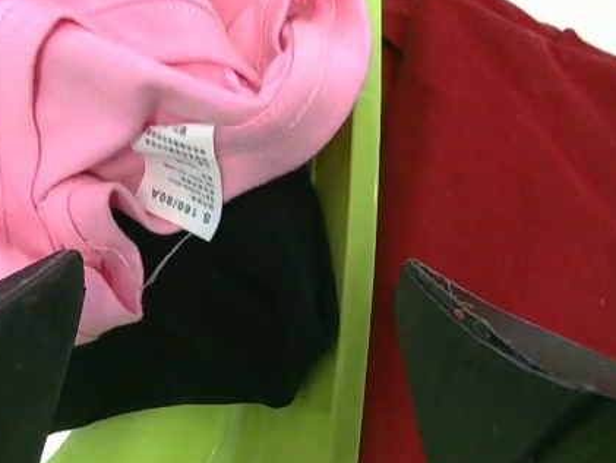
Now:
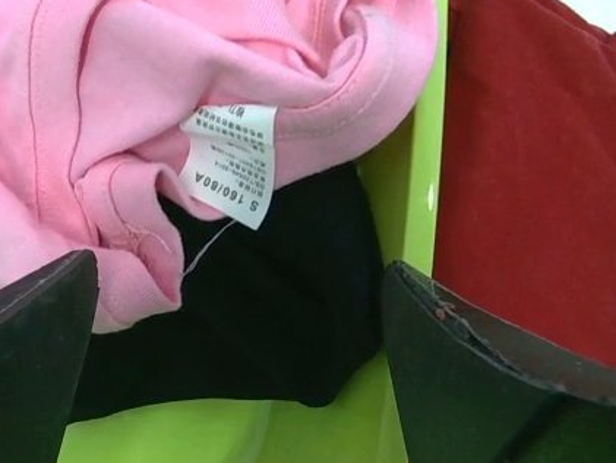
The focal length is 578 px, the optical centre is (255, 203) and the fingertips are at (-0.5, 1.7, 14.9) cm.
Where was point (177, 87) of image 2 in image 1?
[123, 110]
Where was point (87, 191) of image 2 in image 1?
[48, 212]
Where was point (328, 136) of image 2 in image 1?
[265, 150]
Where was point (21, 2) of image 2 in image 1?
out of view
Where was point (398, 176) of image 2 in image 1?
[341, 182]
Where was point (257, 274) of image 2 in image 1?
[215, 283]
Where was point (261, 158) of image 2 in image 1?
[207, 173]
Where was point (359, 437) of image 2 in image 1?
[317, 434]
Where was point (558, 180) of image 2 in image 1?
[509, 177]
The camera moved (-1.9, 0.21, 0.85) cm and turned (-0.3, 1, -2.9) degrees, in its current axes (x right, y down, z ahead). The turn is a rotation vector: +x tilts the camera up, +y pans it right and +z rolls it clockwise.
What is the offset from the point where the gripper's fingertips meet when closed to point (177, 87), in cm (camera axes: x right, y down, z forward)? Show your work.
In image 1: (123, 110)
Lens distortion: small
Without the rotation = (123, 110) rotated by (0.3, -1, 2.9) degrees = (117, 100)
Shift in x = 117 − 177 = -60 px
Pixels from centre = 117 − 255 = -138 px
Depth = (focal length × move right − pixels from centre × move ahead) ÷ shift = (578 × (-1.9) − (-138) × 0.85) ÷ (-60) = (-1098.2 − (-117.3)) ÷ (-60) = -980.9 ÷ (-60) = 16.3 cm
Right of the camera = (x − centre x) × depth ÷ focal length = (177 − 255) × 16.3 ÷ 578 = -2.2 cm
Down from the camera = (y − centre y) × depth ÷ focal length = (87 − 203) × 16.3 ÷ 578 = -3.3 cm
Offset = (right, down, depth) − fingertips = (-2.2, -3.3, 16.3) − (-0.5, 1.7, 14.9) = (-1.7, -5.0, 1.4) cm
Between the fingers? no
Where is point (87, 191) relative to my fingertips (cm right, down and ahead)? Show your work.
In image 1: (48, 212)
Lens distortion: small
Without the rotation = (48, 212) rotated by (0.3, -1, 2.9) degrees = (36, 198)
Shift in x = 36 − 87 = -51 px
Pixels from centre = 36 − 255 = -219 px
Depth = (focal length × move right − pixels from centre × move ahead) ÷ shift = (578 × (-1.9) − (-219) × 0.85) ÷ (-51) = (-1098.2 − (-186.15)) ÷ (-51) = -912.05 ÷ (-51) = 17.9 cm
Right of the camera = (x − centre x) × depth ÷ focal length = (87 − 255) × 17.9 ÷ 578 = -5.2 cm
Down from the camera = (y − centre y) × depth ÷ focal length = (191 − 203) × 17.9 ÷ 578 = -0.4 cm
Offset = (right, down, depth) − fingertips = (-5.2, -0.4, 17.9) − (-0.5, 1.7, 14.9) = (-4.7, -2.1, 3.0) cm
Between the fingers? no
